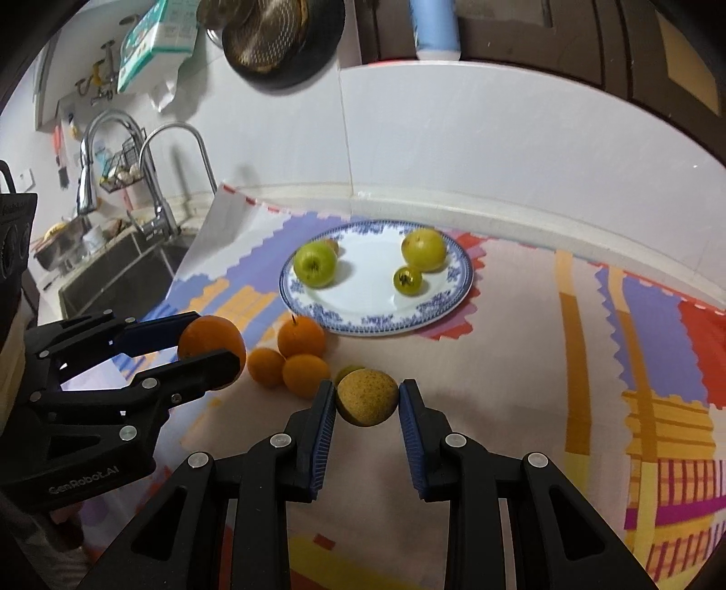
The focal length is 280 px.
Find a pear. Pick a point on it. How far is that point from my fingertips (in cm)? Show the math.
Where the fingertips would meet: at (369, 389), depth ≈ 12.9 cm
Pear: at (368, 397), depth ≈ 10.9 cm
Ahead = object depth - fingertip depth = 10.9 - 12.9 = -2.0 cm
Right of the fingertips ≈ -0.1 cm
Down from the fingertips ≈ -0.2 cm
Distance = √(ahead² + right² + down²) = √((-2.0)² + (-0.1)² + (-0.2)²) = 2.0 cm
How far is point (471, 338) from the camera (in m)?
0.24
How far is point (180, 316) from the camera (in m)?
0.14
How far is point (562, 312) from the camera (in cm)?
24.7
